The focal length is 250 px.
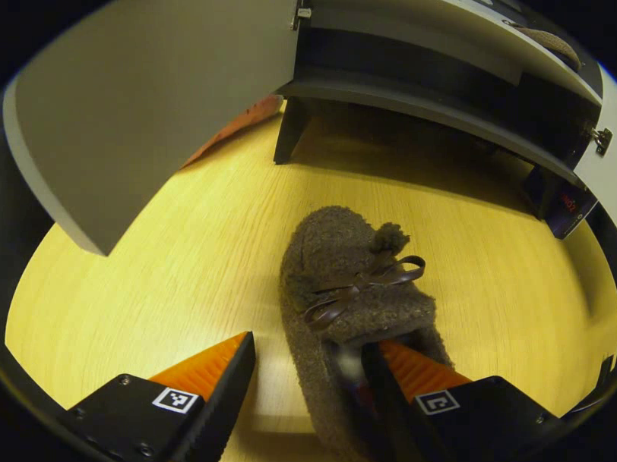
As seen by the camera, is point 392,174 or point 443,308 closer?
point 443,308

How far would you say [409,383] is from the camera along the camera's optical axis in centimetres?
7.8

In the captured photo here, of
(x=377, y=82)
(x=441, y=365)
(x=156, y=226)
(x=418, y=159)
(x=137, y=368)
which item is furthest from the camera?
(x=418, y=159)

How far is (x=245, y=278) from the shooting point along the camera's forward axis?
0.182 m

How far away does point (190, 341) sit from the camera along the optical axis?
5.54 inches

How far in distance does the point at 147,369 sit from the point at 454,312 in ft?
0.827

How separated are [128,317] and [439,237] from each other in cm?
30.6

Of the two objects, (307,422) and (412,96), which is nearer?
(307,422)

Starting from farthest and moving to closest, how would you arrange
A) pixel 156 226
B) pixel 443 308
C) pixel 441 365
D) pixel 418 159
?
pixel 418 159 → pixel 156 226 → pixel 443 308 → pixel 441 365

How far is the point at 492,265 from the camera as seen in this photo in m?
0.210

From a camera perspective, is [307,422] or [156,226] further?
[156,226]

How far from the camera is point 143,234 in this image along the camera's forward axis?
201mm

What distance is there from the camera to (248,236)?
0.210 meters

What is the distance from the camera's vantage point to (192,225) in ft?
0.701

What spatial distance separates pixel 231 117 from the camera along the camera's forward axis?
0.390 feet

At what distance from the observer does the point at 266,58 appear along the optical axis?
0.421ft

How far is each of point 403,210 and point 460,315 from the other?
0.140m

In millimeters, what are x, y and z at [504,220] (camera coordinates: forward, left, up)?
(265, -282, 21)

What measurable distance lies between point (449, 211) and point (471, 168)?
0.181 metres

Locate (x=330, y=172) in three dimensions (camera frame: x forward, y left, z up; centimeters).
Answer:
(28.7, -2.6, 8.1)

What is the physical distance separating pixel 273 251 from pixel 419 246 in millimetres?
139

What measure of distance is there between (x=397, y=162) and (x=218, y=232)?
264 millimetres

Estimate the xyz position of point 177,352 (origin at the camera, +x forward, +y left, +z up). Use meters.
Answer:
(0.133, 0.094, -0.096)
